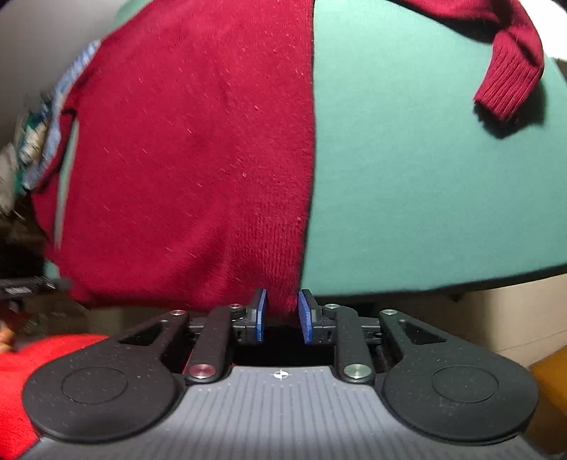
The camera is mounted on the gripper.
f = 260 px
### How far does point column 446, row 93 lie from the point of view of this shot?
15.7 cm

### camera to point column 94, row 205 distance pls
28.7 cm

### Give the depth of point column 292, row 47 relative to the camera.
20.8 cm

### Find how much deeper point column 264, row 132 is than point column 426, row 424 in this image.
16.8 cm

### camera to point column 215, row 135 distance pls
22.5 cm

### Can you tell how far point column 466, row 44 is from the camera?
14.8 cm

